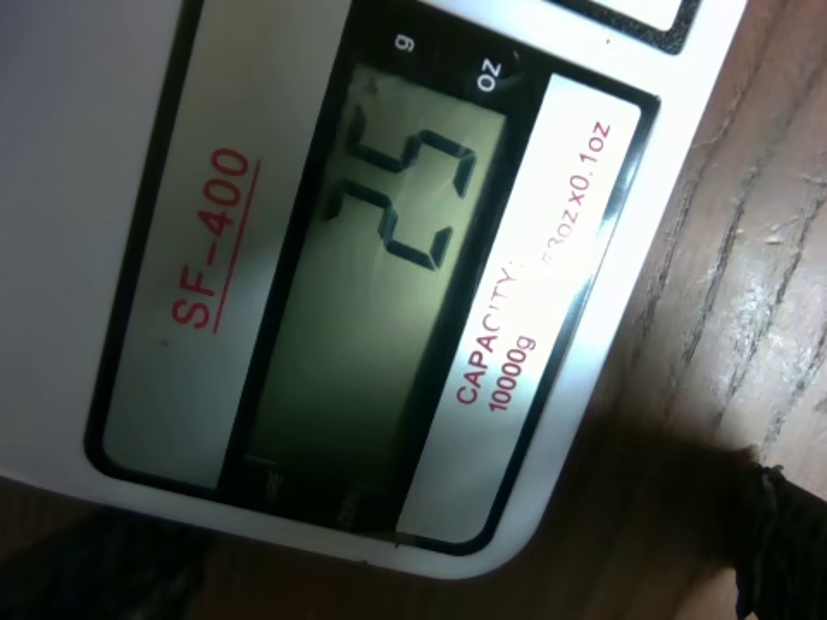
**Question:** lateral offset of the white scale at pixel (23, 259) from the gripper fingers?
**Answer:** left: 0.055 metres

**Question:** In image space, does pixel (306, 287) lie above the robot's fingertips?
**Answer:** yes

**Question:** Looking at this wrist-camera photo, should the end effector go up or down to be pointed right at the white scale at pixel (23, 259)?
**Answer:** up

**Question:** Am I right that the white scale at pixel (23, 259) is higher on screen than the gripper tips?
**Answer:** yes

